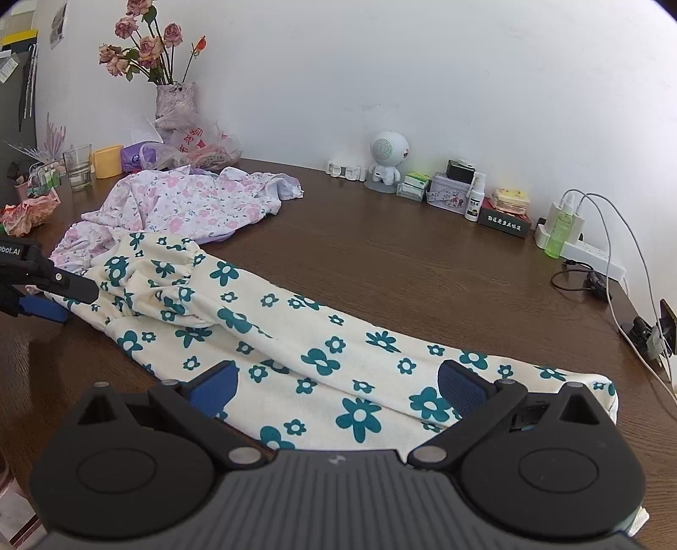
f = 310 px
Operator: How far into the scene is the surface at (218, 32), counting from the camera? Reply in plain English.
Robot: I'd say 25.6 inches.
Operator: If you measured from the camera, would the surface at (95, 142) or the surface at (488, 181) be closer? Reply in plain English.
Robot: I'd say the surface at (488, 181).
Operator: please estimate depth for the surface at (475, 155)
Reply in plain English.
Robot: Looks like 23.4 inches.
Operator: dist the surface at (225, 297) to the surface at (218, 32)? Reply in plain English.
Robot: Roughly 35.1 inches in a straight line.
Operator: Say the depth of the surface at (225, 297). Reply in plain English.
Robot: 9.9 inches.
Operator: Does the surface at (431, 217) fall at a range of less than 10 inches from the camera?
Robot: no
